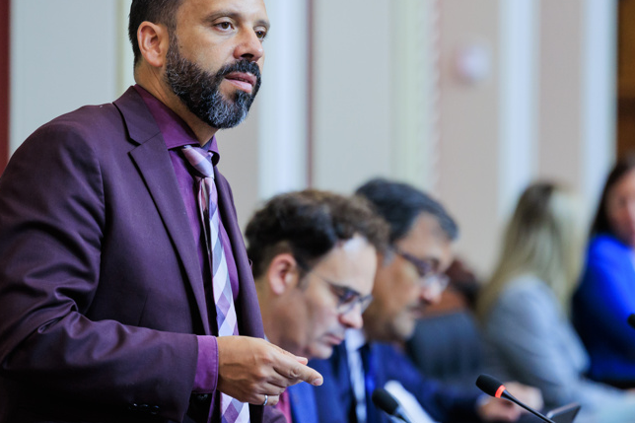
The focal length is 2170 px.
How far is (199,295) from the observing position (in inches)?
112

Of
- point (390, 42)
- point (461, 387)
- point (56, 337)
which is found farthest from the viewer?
point (390, 42)

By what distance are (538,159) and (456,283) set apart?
3405mm

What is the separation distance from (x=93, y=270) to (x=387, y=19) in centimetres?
652

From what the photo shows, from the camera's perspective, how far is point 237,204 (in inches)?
252

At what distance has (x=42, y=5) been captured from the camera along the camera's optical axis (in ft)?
16.1

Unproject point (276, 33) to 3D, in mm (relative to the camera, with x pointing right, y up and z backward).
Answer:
(-141, 614, -7483)

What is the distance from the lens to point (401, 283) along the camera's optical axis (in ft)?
17.7

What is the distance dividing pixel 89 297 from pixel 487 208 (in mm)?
8226

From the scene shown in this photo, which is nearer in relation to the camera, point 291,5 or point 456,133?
point 291,5

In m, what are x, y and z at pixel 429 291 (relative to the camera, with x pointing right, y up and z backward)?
(0.29, -0.20, -5.55)

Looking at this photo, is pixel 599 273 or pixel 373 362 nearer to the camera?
pixel 373 362

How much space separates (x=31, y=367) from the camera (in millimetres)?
2494

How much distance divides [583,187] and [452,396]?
237 inches

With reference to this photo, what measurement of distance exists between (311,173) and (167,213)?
5.56 metres

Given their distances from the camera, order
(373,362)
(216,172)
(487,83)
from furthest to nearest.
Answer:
(487,83) > (373,362) > (216,172)

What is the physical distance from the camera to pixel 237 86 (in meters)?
2.99

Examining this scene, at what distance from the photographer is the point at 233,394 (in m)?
2.67

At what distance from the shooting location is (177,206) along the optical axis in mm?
2876

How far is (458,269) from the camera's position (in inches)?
375

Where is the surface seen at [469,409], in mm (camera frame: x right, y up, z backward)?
(442, -575, -6312)

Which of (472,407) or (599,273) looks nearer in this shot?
(472,407)

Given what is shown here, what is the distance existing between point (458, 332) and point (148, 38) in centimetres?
488
